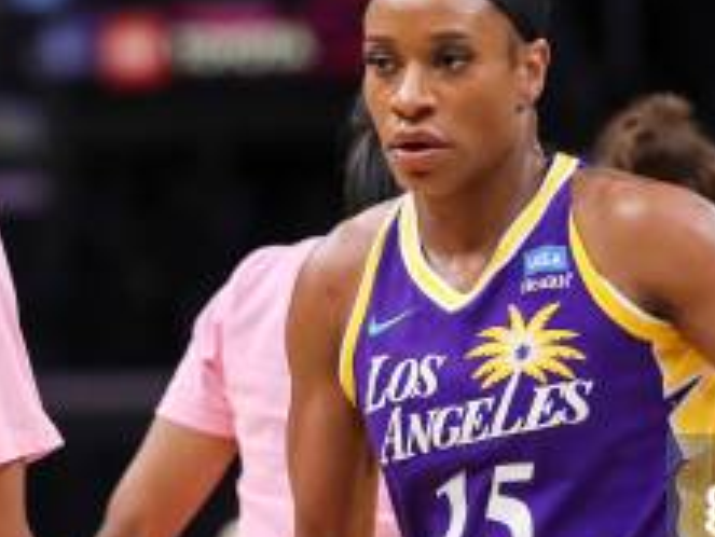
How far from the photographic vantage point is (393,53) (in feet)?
30.4

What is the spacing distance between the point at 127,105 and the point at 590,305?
19908mm

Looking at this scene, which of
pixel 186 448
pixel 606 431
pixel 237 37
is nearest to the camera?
pixel 606 431

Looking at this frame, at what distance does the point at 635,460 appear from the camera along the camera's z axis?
8.91 m

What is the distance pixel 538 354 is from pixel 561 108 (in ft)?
69.9

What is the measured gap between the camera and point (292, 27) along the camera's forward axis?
94.3 feet

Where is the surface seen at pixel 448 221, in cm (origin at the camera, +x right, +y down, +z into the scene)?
(13, -7, 930)

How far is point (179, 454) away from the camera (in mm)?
11390

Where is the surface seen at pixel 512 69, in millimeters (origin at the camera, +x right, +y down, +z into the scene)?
(223, -285, 9328)

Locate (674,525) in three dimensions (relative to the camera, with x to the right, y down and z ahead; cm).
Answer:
(43, 35, 887)

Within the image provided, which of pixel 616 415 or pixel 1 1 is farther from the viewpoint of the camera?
pixel 1 1

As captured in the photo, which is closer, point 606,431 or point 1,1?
point 606,431

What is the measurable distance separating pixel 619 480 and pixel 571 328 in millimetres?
218

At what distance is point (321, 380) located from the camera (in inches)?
375

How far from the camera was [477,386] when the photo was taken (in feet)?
29.3

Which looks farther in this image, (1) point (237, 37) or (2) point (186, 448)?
(1) point (237, 37)

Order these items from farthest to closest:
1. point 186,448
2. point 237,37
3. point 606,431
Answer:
point 237,37, point 186,448, point 606,431

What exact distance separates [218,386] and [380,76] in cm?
206

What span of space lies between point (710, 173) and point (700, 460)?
3123 millimetres

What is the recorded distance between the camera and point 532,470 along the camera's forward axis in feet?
29.2

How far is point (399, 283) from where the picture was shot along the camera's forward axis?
30.5 ft

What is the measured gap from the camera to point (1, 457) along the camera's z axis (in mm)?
8275

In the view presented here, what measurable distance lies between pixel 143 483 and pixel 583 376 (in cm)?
267
